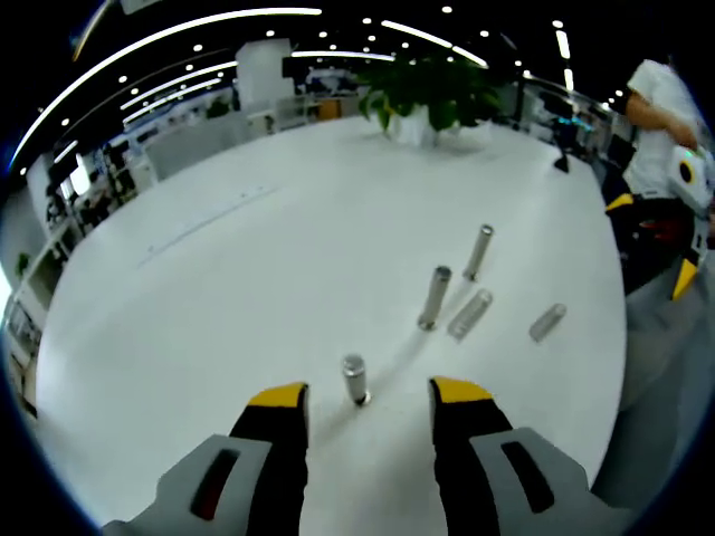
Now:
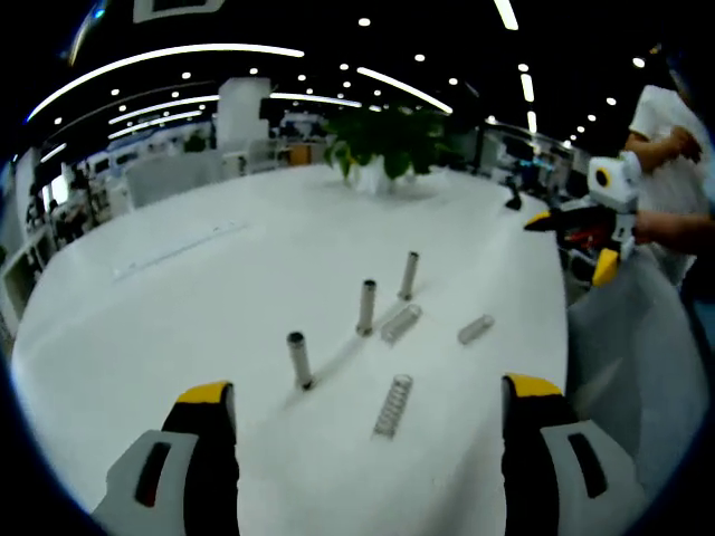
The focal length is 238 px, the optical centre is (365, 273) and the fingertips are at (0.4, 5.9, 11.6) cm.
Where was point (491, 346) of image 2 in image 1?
[563, 343]
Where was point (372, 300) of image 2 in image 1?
[444, 292]
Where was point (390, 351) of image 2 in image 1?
[458, 348]
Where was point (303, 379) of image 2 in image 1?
[356, 393]
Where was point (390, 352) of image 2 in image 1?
[458, 349]
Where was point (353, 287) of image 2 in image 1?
[409, 263]
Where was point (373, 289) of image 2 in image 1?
[447, 280]
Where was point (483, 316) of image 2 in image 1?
[555, 305]
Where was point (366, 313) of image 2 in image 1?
[434, 305]
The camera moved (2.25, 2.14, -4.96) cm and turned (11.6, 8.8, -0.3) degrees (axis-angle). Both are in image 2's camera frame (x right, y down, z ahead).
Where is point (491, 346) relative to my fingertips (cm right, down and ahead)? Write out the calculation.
In image 1: (563, 343)
Lens distortion: too large to triangulate
Estimated depth ~ 21.7 cm
Right of the camera ~ 13.2 cm
Down from the camera ~ 7.7 cm
Offset = (right, down, depth) - fingertips = (13.2, 7.7, 21.7) - (0.4, 5.9, 11.6) = (12.8, 1.8, 10.1) cm
Is that point where the fingertips would close? no
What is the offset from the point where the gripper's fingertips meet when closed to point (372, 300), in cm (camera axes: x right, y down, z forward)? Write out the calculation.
In image 1: (444, 292)
Lens distortion: small
Without the rotation = (444, 292) rotated by (-11.6, -8.8, 0.3) degrees = (407, 341)
Shift in y = 341 - 300 = 41 px
Pixels from centre = 341 - 273 = 68 px
Depth = (focal length * move down - pixels from centre * move ahead) / shift = (238 * 2.14 - 68 * (-4.96)) / 41 = (509.32 - (-337.28)) / 41 = 846.6 / 41 = 20.6 cm
Right of the camera = (x - centre x) * depth / focal length = (372 - 365) * 20.6 / 238 = 0.6 cm
Down from the camera = (y - centre y) * depth / focal length = (300 - 273) * 20.6 / 238 = 2.3 cm
Offset = (right, down, depth) - fingertips = (0.6, 2.3, 20.6) - (0.4, 5.9, 11.6) = (0.2, -3.6, 9.0) cm
Is that point where the fingertips would close? no
